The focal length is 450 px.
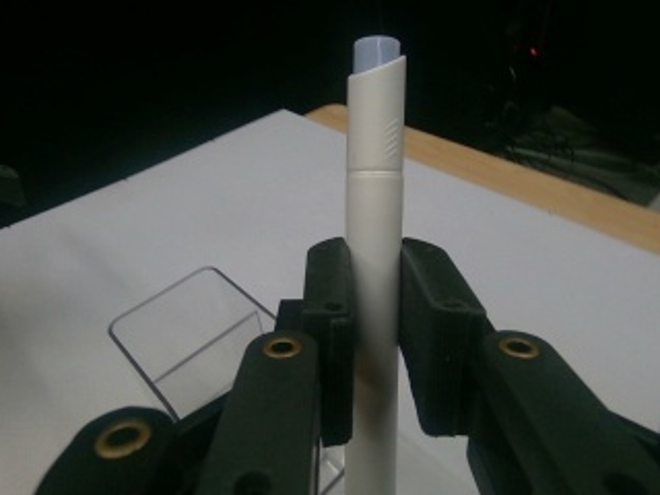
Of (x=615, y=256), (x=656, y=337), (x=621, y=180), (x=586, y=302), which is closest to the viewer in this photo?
(x=656, y=337)

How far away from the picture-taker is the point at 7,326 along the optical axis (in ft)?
1.157

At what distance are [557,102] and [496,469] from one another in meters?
2.176

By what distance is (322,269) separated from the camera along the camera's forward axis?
0.086 metres

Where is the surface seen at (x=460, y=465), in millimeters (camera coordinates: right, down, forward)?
(75, 124, 255)

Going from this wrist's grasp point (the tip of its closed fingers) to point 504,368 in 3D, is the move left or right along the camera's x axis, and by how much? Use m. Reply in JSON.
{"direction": "right", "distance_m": 0.017}

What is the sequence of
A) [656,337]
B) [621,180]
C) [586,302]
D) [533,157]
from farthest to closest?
[533,157], [621,180], [586,302], [656,337]

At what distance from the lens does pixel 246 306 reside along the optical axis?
0.229 metres

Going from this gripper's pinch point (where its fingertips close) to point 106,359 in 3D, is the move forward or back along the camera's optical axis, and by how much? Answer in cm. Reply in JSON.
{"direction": "forward", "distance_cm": 21.1}

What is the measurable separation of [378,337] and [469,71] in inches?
70.96

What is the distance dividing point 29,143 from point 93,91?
148mm

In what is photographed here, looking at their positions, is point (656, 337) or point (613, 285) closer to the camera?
point (656, 337)

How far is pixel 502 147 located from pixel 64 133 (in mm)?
1698

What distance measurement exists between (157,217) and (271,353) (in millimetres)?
437

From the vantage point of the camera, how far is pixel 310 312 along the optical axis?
7.1 cm

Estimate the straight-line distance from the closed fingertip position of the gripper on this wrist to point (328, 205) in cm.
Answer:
35.8

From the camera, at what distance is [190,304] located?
0.242 metres

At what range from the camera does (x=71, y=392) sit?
0.303 metres

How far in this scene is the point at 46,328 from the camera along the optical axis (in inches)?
13.77

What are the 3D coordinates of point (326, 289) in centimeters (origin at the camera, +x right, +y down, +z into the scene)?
(-0.1, 0.7, 7.8)

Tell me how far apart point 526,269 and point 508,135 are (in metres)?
1.787

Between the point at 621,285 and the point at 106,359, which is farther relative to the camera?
the point at 621,285

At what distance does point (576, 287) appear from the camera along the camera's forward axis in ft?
1.166

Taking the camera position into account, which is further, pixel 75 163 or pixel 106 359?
pixel 75 163

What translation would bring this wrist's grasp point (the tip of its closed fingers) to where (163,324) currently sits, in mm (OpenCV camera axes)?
(-94, 34, 121)

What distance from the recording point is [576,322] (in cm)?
32.9

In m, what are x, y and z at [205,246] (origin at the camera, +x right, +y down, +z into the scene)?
(-0.118, -0.001, 0.424)
